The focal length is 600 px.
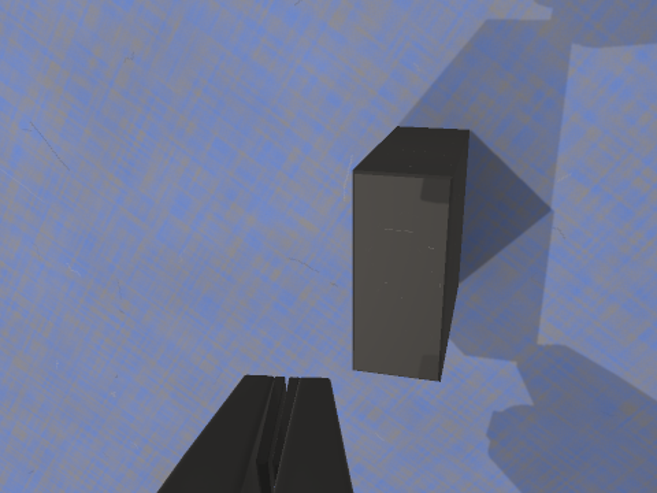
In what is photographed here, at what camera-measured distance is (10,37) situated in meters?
0.266

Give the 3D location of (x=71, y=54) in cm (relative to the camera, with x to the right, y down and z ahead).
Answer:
(-10.8, -8.1, 26.1)

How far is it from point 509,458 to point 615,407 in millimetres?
53

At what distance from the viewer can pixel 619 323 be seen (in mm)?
236

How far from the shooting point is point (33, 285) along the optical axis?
0.313 metres

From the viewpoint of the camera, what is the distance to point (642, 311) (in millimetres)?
232

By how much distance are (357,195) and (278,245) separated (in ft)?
0.339

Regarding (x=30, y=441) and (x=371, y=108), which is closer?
(x=371, y=108)

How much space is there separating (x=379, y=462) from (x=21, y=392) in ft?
0.667

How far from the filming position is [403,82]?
0.227 meters

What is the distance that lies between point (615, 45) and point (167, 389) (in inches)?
10.10

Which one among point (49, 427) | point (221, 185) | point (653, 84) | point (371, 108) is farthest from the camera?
point (49, 427)

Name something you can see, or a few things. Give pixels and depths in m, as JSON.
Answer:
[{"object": "box", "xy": [407, 251], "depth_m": 0.170}]

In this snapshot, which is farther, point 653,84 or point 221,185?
point 221,185

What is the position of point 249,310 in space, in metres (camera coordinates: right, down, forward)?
(-0.037, 0.030, 0.282)

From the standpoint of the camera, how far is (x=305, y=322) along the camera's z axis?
0.276 metres

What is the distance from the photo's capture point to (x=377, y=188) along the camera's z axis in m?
0.166

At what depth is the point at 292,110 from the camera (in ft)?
0.796
